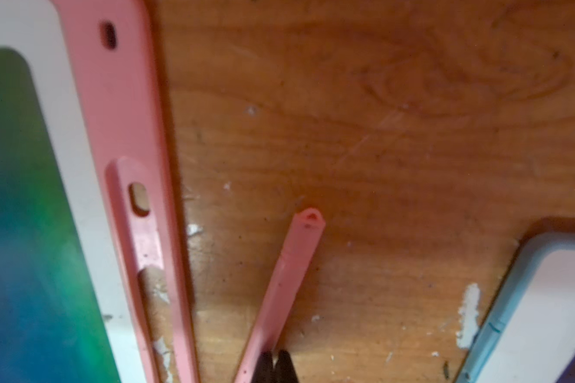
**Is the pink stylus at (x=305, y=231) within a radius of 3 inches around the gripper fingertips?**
Yep

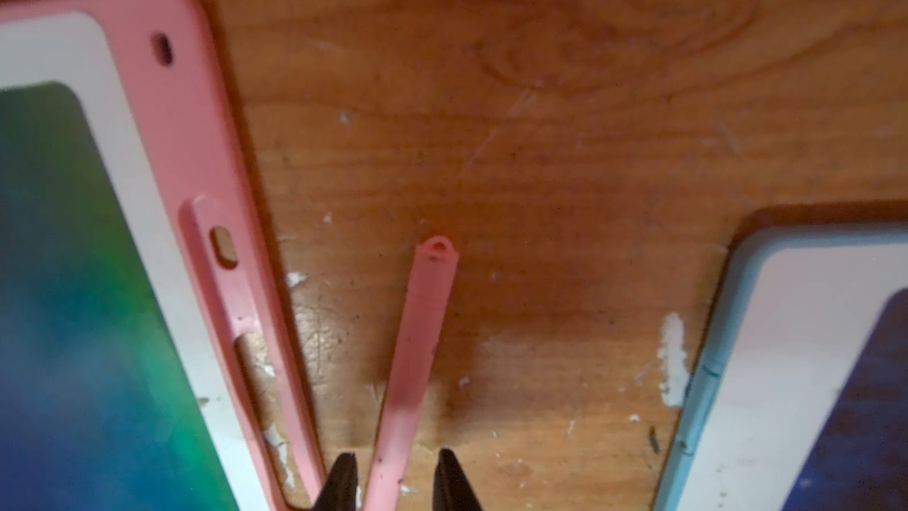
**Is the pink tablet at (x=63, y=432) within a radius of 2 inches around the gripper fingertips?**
Nope

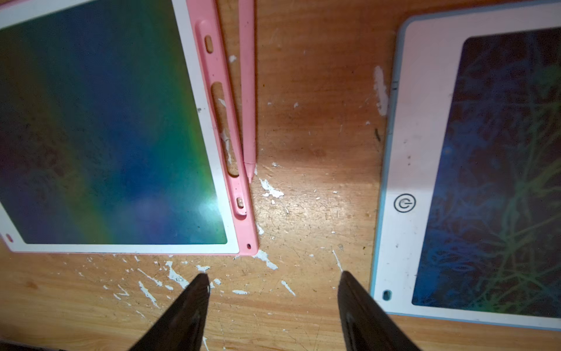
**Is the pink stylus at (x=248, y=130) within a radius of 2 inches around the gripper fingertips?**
Nope

